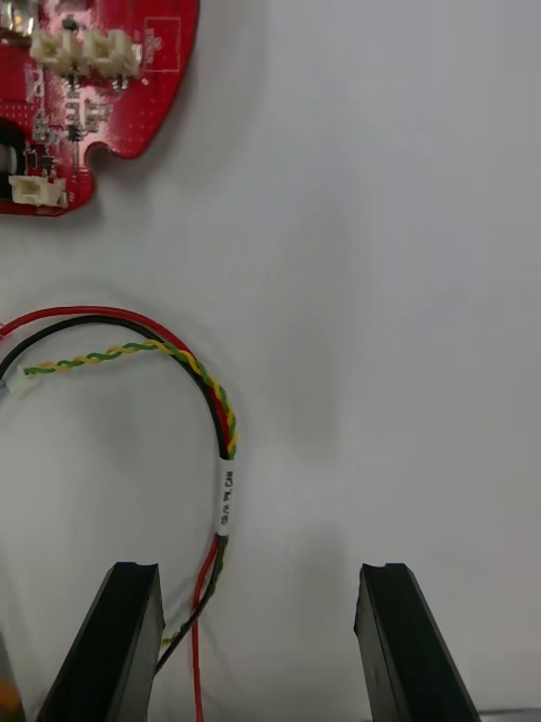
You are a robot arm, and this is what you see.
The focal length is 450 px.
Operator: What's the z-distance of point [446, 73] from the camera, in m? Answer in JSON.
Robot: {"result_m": 0.102}
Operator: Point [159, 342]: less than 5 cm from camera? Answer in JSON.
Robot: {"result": false}
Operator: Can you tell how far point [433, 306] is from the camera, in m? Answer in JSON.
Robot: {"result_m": 0.117}
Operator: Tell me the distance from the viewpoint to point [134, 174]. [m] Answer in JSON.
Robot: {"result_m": 0.107}
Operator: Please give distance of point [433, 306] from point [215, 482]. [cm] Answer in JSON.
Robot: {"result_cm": 7.8}
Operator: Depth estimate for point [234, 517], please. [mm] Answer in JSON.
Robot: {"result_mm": 133}
